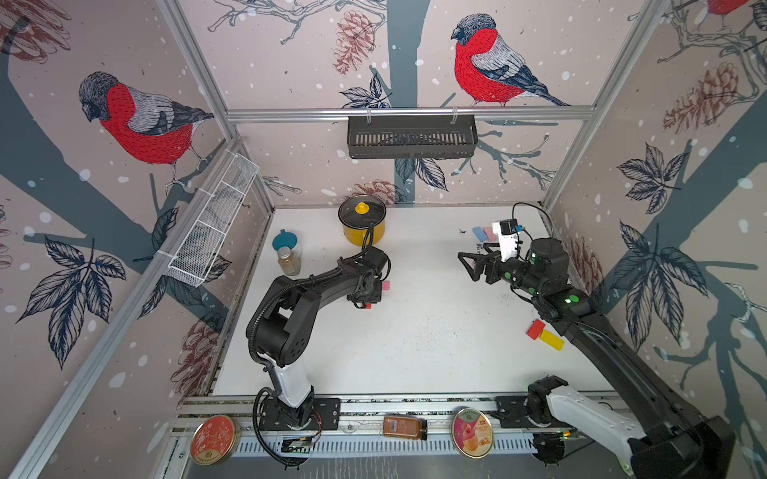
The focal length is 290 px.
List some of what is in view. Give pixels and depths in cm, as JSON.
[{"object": "brown packet", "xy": [402, 426], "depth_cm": 69.3}, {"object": "pink round cup lid", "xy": [472, 430], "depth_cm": 69.2}, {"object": "glass lid yellow knob", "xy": [358, 212], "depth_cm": 103.5}, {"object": "brown spice jar", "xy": [289, 258], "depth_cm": 96.4}]
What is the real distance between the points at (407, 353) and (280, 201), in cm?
82.7
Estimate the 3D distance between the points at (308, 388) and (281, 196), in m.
0.826
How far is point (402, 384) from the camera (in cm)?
80.2
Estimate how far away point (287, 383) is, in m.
0.563
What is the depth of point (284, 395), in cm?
60.5
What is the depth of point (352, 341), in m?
0.869
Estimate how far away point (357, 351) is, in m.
0.858
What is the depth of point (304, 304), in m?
0.491
